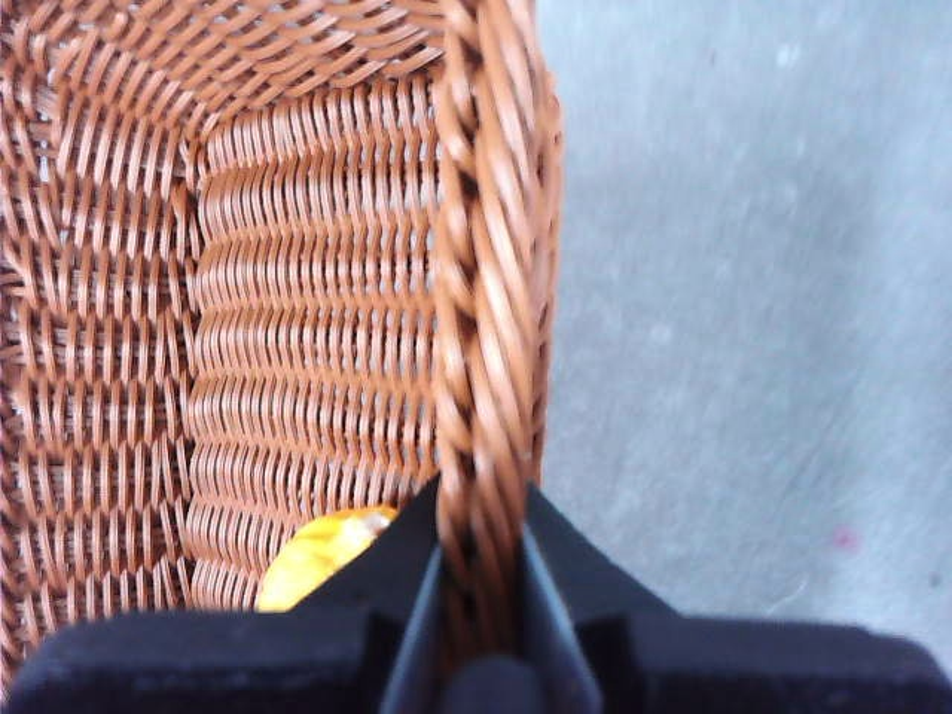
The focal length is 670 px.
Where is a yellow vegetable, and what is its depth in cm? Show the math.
Pixel: (325, 543)
Endpoints: (257, 598), (373, 507)
Apparent size = sqrt((373 - 257)**2 + (598 - 507)**2) = 147 px
True size ~ 3.7 cm
Depth = focal length * true size / apparent size = 670 * 3.7 / 147 = 16.9 cm
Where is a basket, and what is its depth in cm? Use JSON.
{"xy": [278, 211], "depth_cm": 22.7}
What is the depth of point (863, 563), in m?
0.293
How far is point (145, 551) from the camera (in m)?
0.241
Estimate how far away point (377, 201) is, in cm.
20.3
